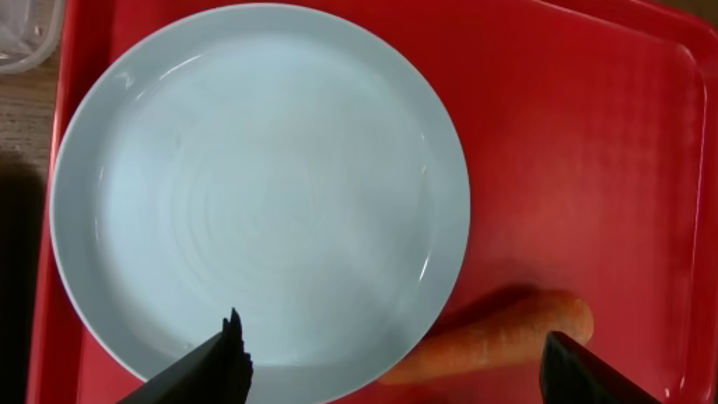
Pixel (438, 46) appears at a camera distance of 25 centimeters.
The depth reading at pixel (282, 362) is 23 centimeters.
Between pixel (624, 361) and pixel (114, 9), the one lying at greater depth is pixel (624, 361).
